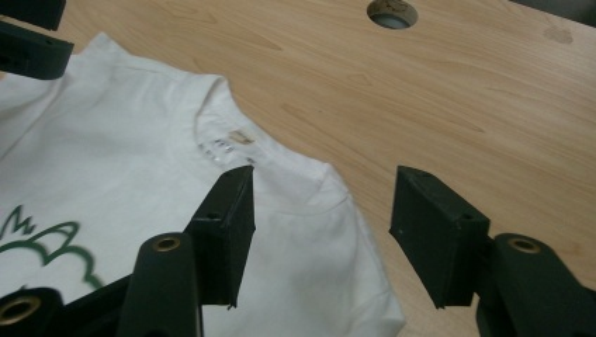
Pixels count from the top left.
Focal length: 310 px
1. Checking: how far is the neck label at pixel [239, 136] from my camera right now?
22.2cm
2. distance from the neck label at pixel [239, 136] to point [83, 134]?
11.3cm
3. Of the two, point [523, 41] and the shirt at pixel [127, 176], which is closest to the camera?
The shirt at pixel [127, 176]
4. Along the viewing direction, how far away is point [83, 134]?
22.0cm
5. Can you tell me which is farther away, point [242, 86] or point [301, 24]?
Point [301, 24]
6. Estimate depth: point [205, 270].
7.1cm
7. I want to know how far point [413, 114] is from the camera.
23.5cm
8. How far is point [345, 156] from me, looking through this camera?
21.5cm
